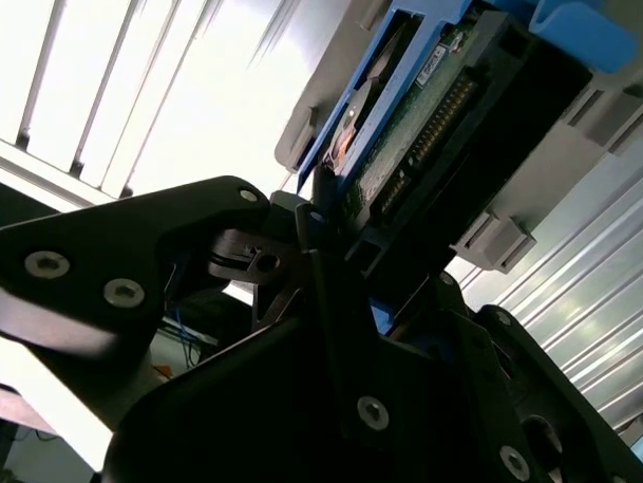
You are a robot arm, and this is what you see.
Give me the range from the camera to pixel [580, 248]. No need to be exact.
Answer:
Around 34 centimeters.
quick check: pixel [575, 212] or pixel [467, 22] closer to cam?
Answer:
Pixel [467, 22].
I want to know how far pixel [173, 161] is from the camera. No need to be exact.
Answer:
Around 31 centimeters.
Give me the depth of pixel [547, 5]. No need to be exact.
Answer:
Around 9 centimeters.
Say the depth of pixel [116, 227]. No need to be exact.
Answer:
Around 8 centimeters.
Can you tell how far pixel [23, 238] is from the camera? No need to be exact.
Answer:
Around 7 centimeters.
